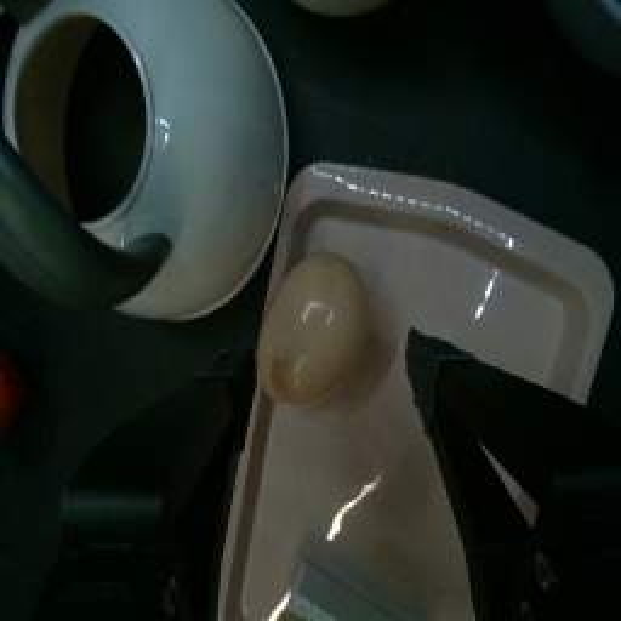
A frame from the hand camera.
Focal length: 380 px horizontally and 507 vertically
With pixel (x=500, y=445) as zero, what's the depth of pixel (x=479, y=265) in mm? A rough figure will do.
96 mm.
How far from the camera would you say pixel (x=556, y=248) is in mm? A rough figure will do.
171 mm.
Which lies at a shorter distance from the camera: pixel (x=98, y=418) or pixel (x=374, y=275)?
Pixel (x=374, y=275).
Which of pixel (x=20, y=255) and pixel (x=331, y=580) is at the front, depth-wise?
Pixel (x=20, y=255).
